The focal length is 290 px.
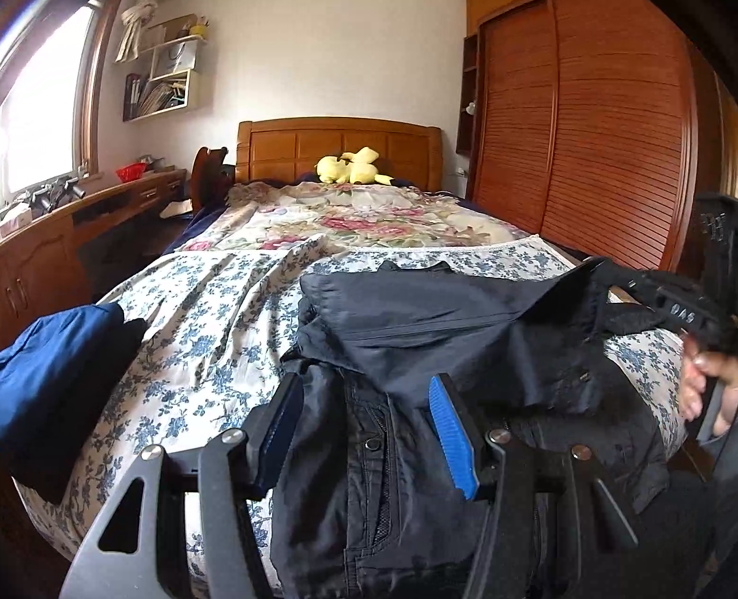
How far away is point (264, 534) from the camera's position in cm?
16.9

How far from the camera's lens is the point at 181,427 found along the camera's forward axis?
0.26 m

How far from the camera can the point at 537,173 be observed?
1.15 metres

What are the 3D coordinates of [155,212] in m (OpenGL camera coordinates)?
(-1.252, 0.520, -1.314)

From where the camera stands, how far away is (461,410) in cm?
8.7

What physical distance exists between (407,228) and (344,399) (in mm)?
896

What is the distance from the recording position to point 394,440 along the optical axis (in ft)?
0.88

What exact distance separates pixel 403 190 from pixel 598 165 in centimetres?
115.5

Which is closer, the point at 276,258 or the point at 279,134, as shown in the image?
the point at 276,258

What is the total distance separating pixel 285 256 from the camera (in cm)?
68.6

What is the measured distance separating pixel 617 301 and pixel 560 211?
62.5 centimetres

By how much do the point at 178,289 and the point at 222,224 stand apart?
0.58 m

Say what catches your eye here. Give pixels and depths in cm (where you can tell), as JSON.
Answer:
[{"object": "folded blue garment", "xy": [55, 369]}, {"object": "blue-flowered bedsheet", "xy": [197, 331], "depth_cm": 44.1}, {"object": "wooden wardrobe", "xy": [584, 133], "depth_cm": 79.2}, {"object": "floral quilt", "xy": [362, 218], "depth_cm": 124.3}, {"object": "large dark navy jacket", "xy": [447, 350]}]

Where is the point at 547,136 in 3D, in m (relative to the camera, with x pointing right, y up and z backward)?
(0.838, 0.774, -1.020)

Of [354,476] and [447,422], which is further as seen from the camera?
[354,476]

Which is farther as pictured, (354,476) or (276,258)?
(276,258)

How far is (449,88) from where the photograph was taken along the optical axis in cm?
175.0

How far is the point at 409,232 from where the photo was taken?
1.05m
